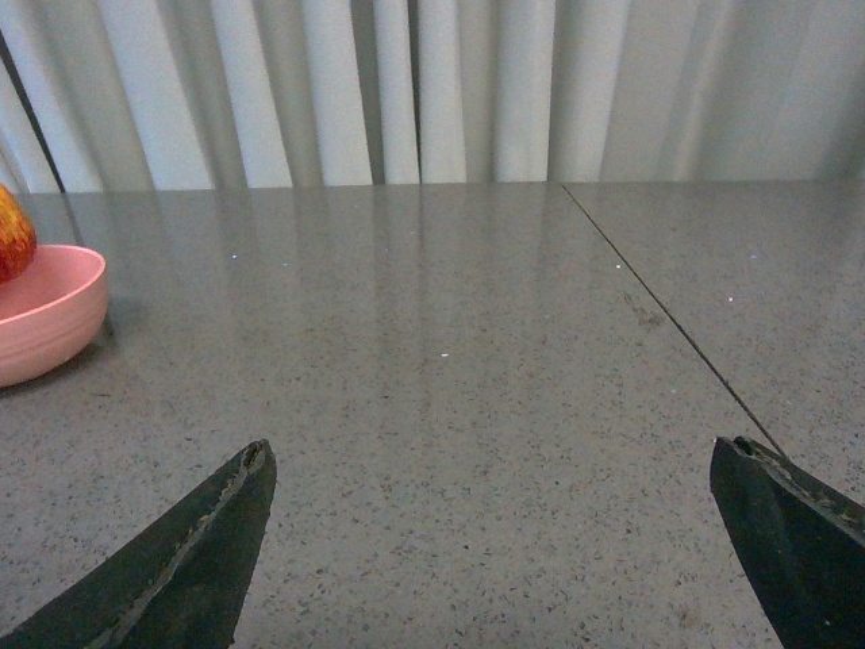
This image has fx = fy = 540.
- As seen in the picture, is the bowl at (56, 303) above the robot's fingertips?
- Yes.
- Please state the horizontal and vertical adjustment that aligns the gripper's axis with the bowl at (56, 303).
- Move 0.220 metres left and 0.066 metres down.
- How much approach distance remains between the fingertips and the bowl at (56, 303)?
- Estimated 0.189 metres.
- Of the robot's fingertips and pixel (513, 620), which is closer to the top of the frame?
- The robot's fingertips are nearer the top of the frame than pixel (513, 620).
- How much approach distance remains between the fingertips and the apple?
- Estimated 0.247 metres.
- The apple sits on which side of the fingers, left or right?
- Left, as far as I can tell.
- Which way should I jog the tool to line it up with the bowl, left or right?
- left
